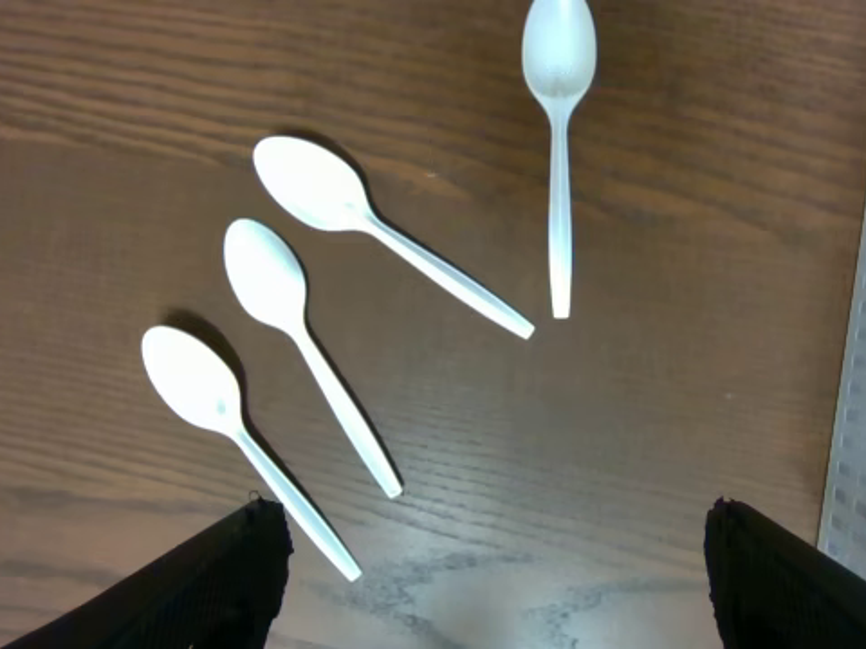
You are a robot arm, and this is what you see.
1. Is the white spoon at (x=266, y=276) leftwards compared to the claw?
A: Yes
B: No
A
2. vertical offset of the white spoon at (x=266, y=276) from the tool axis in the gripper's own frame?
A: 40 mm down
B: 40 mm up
A
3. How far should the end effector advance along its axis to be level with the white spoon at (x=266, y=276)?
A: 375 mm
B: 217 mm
B
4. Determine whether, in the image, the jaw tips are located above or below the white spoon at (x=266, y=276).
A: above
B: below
B
